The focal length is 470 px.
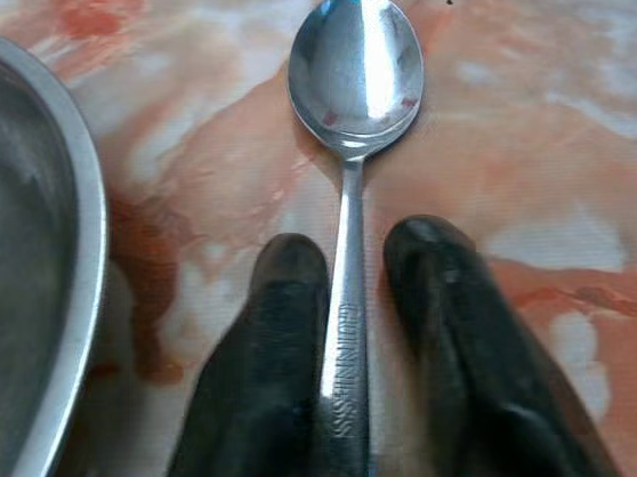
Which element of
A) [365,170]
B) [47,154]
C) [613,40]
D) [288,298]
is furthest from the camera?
[613,40]

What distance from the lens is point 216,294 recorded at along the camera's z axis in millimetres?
108

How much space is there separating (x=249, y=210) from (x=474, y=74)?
0.085 metres

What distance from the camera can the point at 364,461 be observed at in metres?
0.081

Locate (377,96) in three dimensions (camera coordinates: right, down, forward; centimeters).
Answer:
(1.7, -4.2, 13.3)

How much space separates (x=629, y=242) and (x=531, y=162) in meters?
0.032

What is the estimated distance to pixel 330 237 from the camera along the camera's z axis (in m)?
0.113

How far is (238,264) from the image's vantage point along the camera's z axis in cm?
11.2

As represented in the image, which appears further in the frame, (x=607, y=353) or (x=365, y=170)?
(x=365, y=170)

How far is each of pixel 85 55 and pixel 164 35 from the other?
0.092 feet

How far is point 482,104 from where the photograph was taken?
0.450ft

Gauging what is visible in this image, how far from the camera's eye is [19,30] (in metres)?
0.172

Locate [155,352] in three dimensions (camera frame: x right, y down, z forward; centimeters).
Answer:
(-3.5, 2.5, 10.1)

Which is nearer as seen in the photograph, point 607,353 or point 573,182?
point 607,353

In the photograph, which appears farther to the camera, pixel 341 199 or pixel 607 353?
pixel 341 199

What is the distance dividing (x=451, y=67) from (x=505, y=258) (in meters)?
0.071

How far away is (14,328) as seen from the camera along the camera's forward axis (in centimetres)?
10.4

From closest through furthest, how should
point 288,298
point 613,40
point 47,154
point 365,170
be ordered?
point 288,298 < point 47,154 < point 365,170 < point 613,40

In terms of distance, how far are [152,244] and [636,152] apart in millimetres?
134

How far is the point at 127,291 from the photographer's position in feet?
0.359

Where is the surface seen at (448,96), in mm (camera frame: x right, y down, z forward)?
(40, -44, 139)

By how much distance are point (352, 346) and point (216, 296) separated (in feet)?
0.117

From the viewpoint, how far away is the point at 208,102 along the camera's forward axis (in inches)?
5.65
